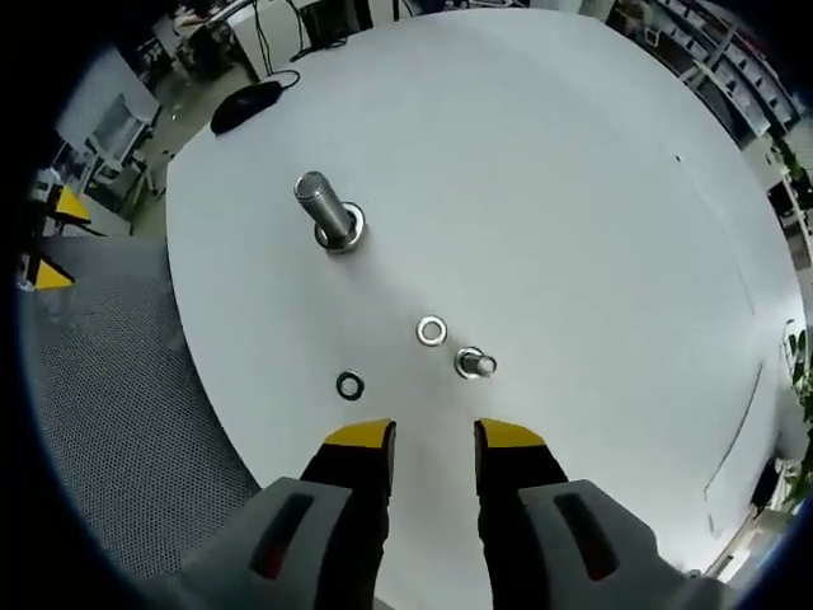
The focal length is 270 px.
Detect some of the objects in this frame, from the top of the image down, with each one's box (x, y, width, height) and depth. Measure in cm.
large silver bolt: [293, 172, 72, 81]; 15.6 cm
silver metal washer: [315, 202, 51, 52]; 17.0 cm
silver metal washer: [415, 315, 32, 32]; 17.0 cm
large silver bolt: [455, 347, 42, 32]; 15.9 cm

